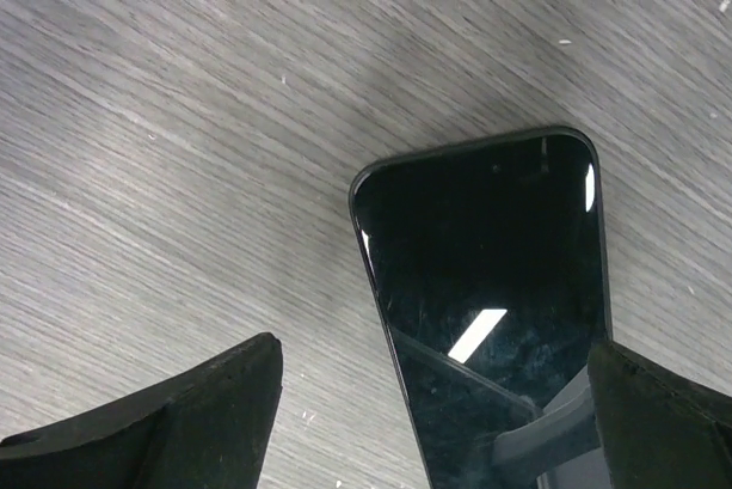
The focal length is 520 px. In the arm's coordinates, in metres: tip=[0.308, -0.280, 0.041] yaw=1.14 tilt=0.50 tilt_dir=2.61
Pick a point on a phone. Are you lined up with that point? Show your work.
Phone: at (479, 324)
Going straight down, the gripper lands at: (430, 325)
Error right in the image ≈ 0.016 m
Error up in the image ≈ -0.001 m
Image right, in the arm's axes = (cos(yaw), sin(yaw)) = (cos(1.14), sin(1.14)) = (0.418, 0.909)
Image up, in the arm's axes = (-sin(yaw), cos(yaw)) = (-0.909, 0.418)
Move = error right × image right + error up × image up = 0.016 × (0.418, 0.909) + (-0.001) × (-0.909, 0.418) = (0.008, 0.014) m
Goal = tip + move = (0.308, -0.280) + (0.008, 0.014) = (0.316, -0.266) m
Distance to move = √(0.008² + 0.014²) = 0.016 m
Lined up (within 0.02 m)? 0.016 < 0.02, so yes
